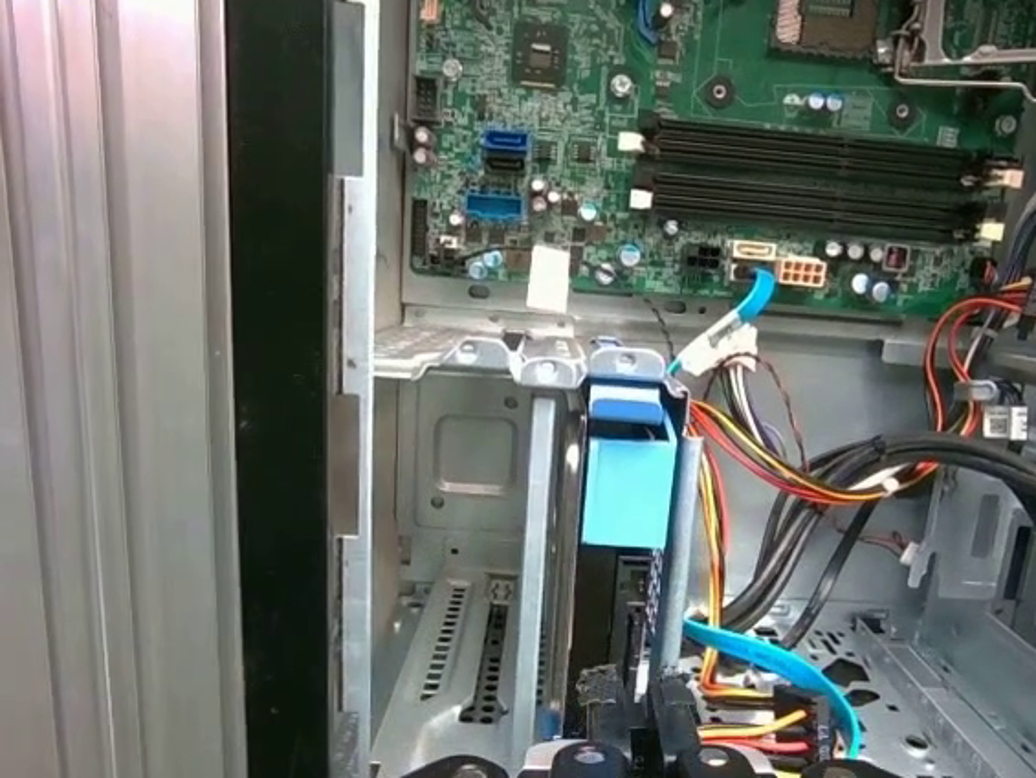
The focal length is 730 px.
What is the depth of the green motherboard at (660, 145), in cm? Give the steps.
Real size ≈ 24.4 cm
Opposite edges: (412, 138), (1010, 156)
Size in the image = √((1010 - 412)² + (156 - 138)²) = 598 px
Distance from the camera = focal length · real size / size in the image = 730 · 24.4 / 598 = 29.8 cm
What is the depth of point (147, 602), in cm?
34.6
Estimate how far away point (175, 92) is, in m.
0.30
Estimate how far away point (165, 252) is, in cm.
31.1
